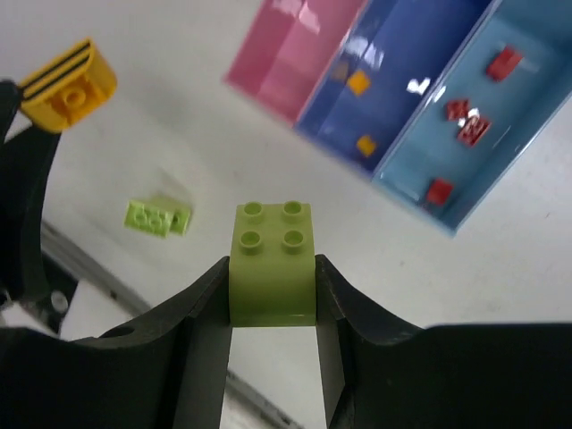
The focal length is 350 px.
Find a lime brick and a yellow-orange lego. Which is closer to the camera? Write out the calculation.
Lime brick: pixel (273, 261), depth ~ 13.0 cm
Yellow-orange lego: pixel (64, 91), depth ~ 21.6 cm
Depths: 13.0 < 21.6
Closer: lime brick
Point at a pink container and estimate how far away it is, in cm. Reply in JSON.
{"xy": [295, 37], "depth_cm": 33.5}
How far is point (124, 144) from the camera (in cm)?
42.2
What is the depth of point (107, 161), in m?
0.435
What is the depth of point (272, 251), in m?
0.133
